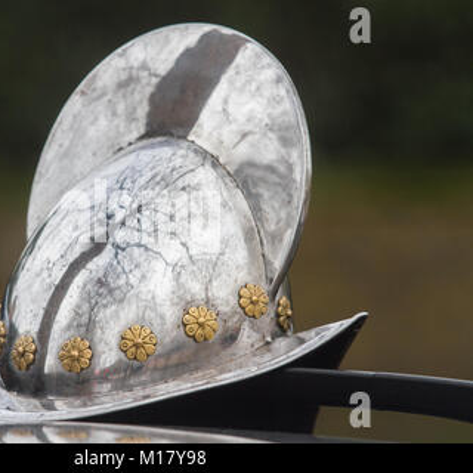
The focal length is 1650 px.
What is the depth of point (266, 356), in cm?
111.8
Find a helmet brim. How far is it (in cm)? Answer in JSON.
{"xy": [33, 410], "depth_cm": 108.1}
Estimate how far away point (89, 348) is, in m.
1.098
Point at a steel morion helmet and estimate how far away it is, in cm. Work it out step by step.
Location: (152, 237)
Endpoints: (37, 420), (265, 50)
Apparent size = sqrt((265 - 37)^2 + (420 - 50)^2) = 435 px
Real size: about 30.2 cm
Depth = focal length * real size / apparent size = 1650 * 30.2 / 435 = 114.6 cm
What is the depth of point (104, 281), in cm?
111.2
